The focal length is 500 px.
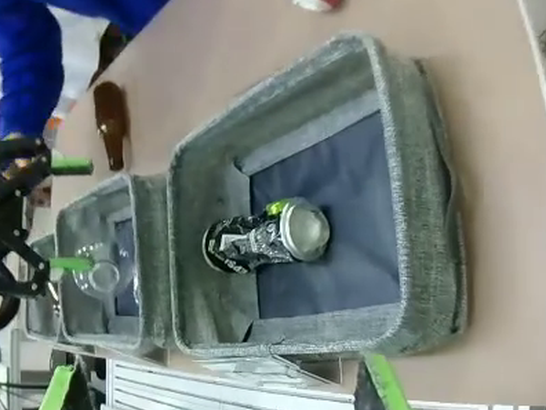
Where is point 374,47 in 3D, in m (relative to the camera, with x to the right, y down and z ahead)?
(0.070, -0.107, 0.325)

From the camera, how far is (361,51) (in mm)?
359

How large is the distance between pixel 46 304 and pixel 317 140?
2.635 ft

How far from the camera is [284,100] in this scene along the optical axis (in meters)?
0.442

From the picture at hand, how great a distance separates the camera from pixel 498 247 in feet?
1.068

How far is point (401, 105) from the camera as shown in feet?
1.062

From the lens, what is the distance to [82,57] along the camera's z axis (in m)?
1.280

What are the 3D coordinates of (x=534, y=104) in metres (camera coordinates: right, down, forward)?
(0.184, -0.072, 0.313)

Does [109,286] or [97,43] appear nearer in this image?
[109,286]

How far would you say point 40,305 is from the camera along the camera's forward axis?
39.84 inches

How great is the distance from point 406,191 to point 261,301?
0.247 metres

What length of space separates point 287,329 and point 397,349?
6.80 inches

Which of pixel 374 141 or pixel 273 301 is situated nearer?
pixel 374 141

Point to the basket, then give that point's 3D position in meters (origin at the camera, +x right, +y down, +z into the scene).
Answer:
(415, 174), at (0.094, -0.020, 0.318)

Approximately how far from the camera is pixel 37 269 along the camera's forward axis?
0.401 m

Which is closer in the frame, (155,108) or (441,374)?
(441,374)

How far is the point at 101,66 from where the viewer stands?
1.333 m

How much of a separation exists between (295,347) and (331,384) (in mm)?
97
